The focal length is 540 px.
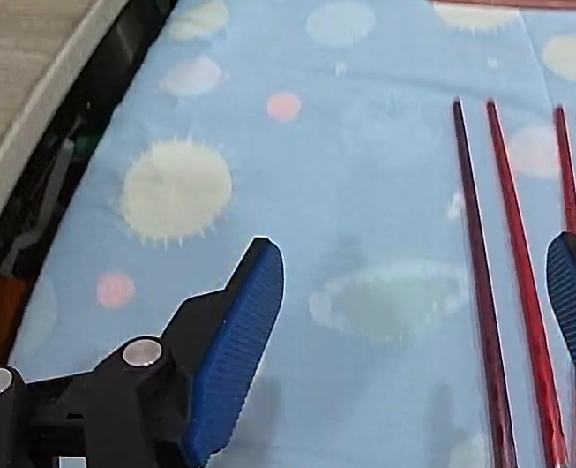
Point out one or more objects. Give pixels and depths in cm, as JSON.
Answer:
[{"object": "desk", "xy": [252, 76], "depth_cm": 32.1}]

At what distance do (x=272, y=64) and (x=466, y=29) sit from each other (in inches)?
5.09

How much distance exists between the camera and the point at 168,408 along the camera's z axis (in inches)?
3.10

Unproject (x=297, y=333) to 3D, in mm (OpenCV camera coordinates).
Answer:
(3, 44, 236)

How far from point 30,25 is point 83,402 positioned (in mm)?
266

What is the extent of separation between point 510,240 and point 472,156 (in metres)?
0.053

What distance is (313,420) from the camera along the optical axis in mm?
216

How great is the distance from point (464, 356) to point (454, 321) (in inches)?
0.66

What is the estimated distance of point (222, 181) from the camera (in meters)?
0.284

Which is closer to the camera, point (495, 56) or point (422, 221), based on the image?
point (422, 221)

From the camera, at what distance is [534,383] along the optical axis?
0.207 m

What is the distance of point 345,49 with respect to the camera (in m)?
0.323

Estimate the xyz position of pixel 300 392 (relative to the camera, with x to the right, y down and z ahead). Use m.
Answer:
(0.003, 0.067, 0.223)

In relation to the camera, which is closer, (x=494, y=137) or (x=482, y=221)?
(x=482, y=221)

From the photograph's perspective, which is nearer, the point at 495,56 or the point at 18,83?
the point at 18,83

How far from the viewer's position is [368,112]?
0.294 metres

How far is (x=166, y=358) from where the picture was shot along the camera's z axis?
8.4 centimetres

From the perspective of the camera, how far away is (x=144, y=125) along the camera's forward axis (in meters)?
0.311
